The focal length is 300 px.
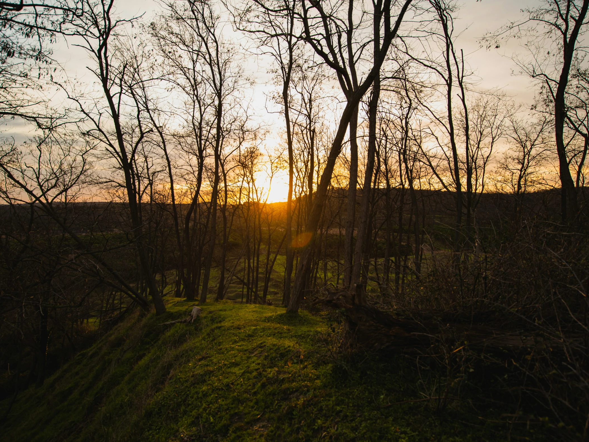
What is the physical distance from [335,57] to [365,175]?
2.91 metres

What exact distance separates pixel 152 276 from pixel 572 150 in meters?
18.2

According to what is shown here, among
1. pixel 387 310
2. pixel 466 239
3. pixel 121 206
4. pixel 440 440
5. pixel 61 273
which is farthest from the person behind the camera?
pixel 121 206

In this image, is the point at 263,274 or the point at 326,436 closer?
the point at 326,436

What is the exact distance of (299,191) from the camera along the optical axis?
20039 millimetres

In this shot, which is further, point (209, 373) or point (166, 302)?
point (166, 302)

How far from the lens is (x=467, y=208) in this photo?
10.7 meters

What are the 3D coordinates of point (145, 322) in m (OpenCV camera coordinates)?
(-5.22, 3.56, 10.37)

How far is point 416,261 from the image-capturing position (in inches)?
183

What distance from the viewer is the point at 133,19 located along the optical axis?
29.1 feet

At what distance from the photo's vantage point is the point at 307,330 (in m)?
5.91

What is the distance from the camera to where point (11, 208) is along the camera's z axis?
10649 millimetres

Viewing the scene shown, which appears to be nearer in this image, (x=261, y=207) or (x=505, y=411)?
(x=505, y=411)

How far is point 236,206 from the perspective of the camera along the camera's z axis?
66.8 ft

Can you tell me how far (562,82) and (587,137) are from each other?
20.1 feet

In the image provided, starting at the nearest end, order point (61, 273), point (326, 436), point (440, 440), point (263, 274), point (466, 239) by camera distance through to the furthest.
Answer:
point (440, 440) → point (326, 436) → point (466, 239) → point (61, 273) → point (263, 274)

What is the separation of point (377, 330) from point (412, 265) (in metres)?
3.05

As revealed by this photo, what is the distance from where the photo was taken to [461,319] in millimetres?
3551

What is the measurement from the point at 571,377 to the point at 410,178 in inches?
482

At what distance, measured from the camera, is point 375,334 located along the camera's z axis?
3.74 metres

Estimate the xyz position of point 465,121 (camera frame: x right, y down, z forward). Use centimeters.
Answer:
(659, -382, 1164)

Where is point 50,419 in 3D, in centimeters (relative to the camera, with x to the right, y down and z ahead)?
(-680, 551, 819)

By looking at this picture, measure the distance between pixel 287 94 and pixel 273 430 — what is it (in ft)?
34.0
